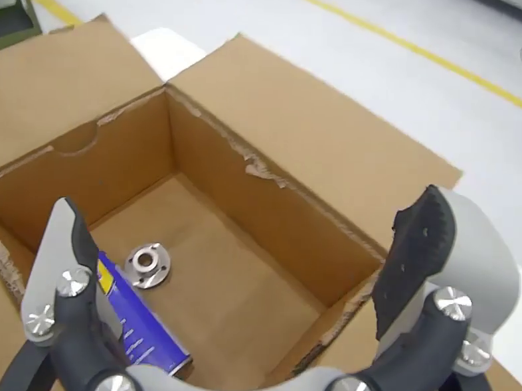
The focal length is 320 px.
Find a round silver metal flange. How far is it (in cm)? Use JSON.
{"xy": [147, 264], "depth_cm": 38.9}
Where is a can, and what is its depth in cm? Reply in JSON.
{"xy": [150, 344], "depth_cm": 29.4}
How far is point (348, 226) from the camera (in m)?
0.277
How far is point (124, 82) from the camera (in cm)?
35.1
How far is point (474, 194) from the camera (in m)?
1.353
